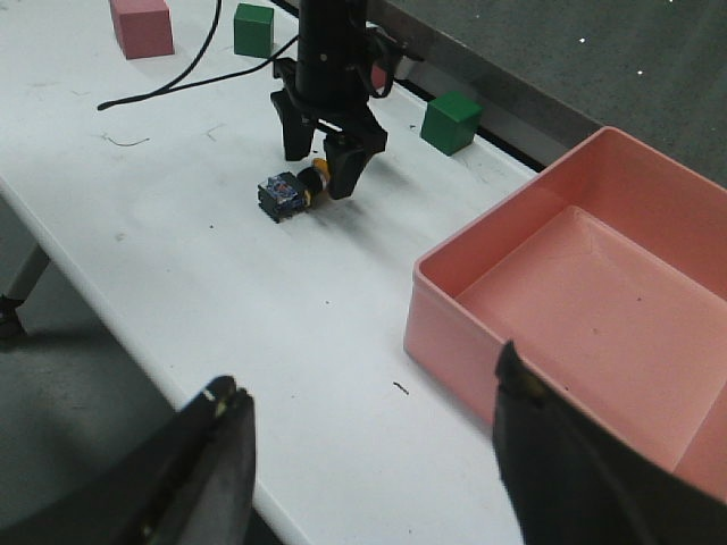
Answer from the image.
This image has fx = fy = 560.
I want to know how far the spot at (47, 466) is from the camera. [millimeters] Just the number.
1063

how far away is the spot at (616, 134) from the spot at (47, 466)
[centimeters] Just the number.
110.8

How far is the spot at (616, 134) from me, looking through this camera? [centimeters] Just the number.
56.2

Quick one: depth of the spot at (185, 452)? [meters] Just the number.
0.083

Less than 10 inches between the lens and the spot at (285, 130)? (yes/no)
No

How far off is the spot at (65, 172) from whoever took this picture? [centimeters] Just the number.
55.6

